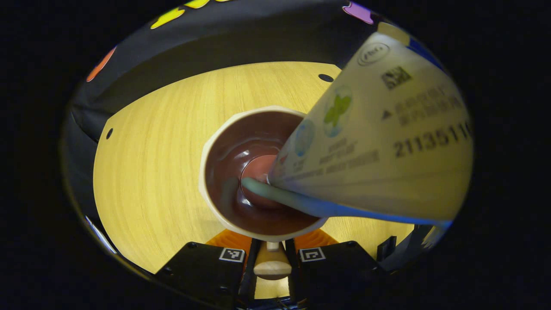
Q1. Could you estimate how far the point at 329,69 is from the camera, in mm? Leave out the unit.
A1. 323

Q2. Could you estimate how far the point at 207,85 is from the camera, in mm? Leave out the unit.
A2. 271

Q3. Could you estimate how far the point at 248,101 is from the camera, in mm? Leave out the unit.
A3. 266

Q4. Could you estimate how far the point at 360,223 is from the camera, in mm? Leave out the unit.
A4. 210

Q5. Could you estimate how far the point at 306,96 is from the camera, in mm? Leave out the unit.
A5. 279

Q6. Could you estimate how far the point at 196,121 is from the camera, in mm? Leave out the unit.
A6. 241

